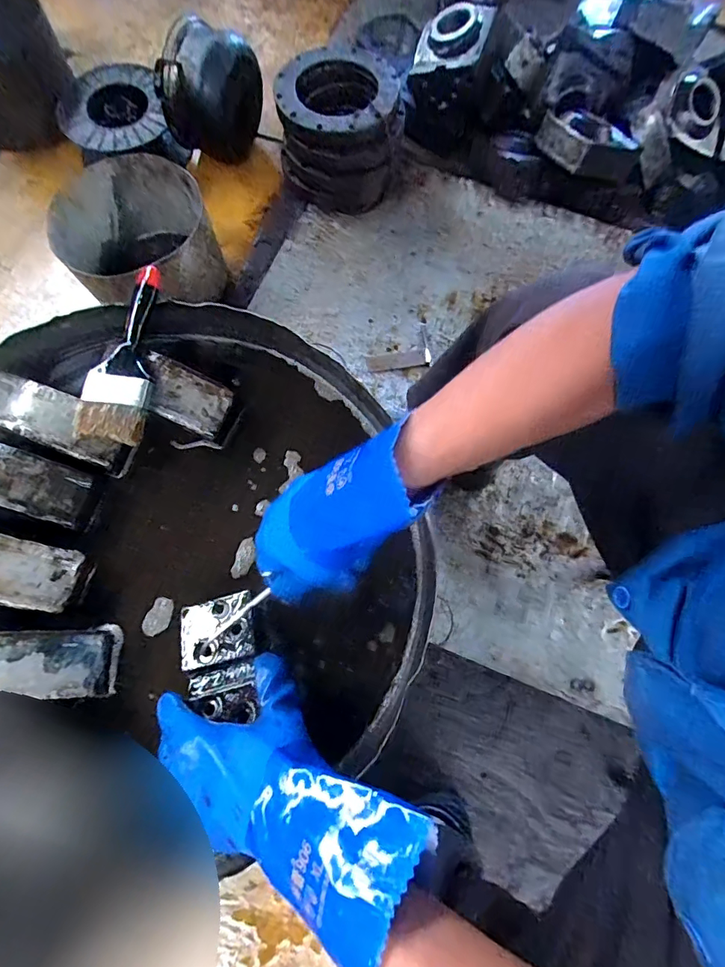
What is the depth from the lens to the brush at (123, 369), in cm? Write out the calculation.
Opposite edges: (148, 265), (111, 442)
Actual size across the line of sight ≈ 19.4 cm
Apparent size = √((148 - 111)² + (442 - 265)²) = 181 px
Focal length ≈ 450 px
Distance = focal length × actual size / apparent size = 450 × 19.4 / 181 = 48.2 cm
